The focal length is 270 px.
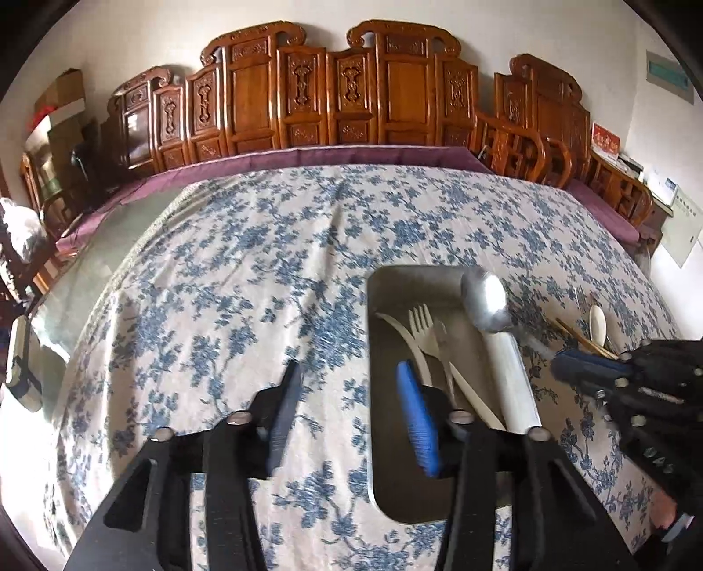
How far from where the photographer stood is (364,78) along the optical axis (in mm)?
897

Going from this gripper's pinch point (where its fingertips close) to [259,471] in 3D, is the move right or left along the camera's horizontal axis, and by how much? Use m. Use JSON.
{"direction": "left", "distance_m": 0.028}

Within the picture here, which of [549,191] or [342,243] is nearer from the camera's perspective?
[342,243]

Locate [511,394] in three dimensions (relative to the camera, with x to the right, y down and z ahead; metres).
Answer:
(0.131, 0.078, 0.183)

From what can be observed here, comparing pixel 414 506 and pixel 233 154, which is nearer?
pixel 414 506

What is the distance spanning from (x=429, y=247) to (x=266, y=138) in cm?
107.8

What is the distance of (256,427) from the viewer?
0.078 m

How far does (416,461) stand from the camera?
178mm

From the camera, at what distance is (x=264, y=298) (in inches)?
11.58

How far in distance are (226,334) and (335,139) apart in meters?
1.102

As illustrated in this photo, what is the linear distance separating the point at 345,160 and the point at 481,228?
2.231 ft

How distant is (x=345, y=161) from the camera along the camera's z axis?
892 millimetres

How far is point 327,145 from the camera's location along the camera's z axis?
1081 mm

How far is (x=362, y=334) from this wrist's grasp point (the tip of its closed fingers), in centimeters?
13.2

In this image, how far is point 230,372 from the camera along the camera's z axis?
0.231 meters

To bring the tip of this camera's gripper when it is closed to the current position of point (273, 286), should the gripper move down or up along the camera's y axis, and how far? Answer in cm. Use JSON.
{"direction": "up", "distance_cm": 5.0}

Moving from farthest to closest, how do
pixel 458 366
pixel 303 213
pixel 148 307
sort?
pixel 303 213, pixel 148 307, pixel 458 366

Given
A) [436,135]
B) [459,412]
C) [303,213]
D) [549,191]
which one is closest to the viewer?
[459,412]

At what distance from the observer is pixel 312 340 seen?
25.7cm

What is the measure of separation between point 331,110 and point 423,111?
417 millimetres

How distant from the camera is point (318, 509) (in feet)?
0.503

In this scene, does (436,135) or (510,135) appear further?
(436,135)

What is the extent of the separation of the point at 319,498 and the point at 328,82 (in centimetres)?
133.1

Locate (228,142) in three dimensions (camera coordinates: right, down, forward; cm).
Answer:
(-58.7, -74.6, 103.8)

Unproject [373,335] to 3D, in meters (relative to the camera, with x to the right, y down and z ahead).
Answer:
(0.021, 0.035, 0.257)

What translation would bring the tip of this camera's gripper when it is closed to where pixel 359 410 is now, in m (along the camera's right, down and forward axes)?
(0.007, 0.057, 0.079)

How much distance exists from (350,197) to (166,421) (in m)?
0.431
